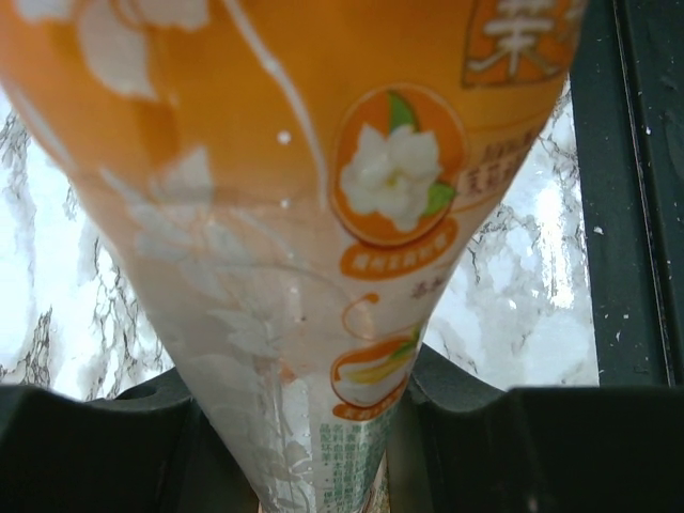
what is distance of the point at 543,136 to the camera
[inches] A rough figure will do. 10
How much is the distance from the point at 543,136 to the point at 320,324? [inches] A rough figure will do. 10
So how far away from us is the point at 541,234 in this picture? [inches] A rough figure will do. 10
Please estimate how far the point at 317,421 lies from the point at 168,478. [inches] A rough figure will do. 1
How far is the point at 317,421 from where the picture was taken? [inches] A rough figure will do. 3
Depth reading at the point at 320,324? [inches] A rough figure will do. 2
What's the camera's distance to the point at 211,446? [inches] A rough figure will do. 3
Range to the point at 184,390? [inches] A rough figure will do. 3
